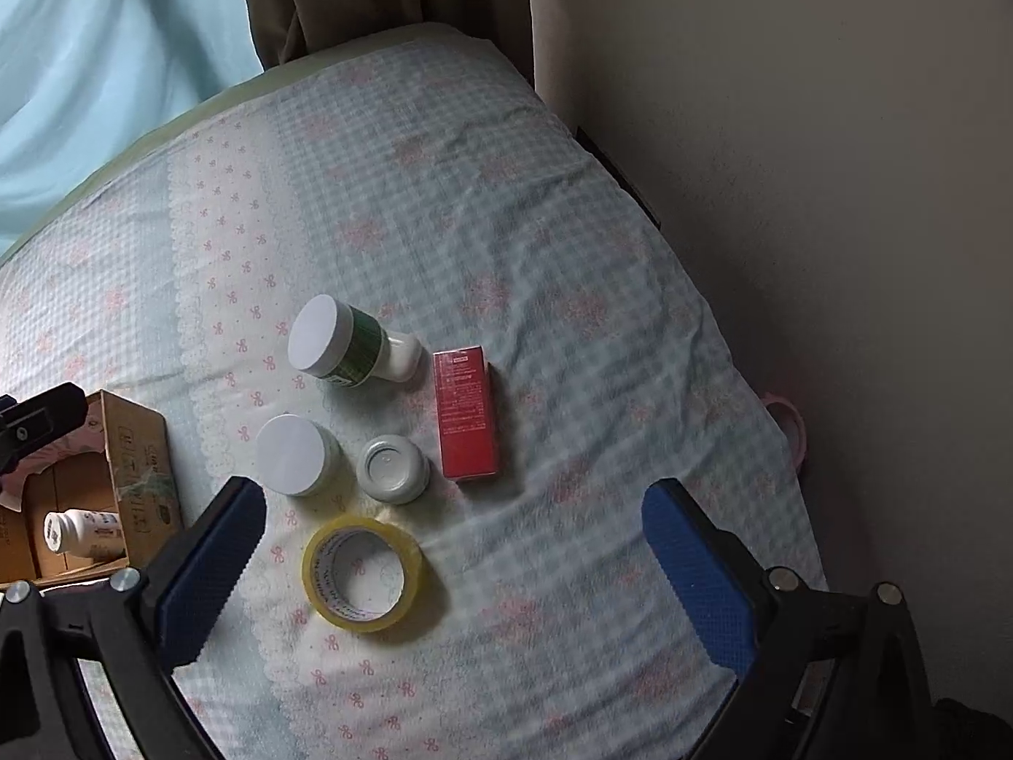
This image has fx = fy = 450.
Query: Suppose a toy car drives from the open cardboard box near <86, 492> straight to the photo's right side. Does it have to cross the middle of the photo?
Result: Yes
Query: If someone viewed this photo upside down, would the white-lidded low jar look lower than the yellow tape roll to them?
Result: Yes
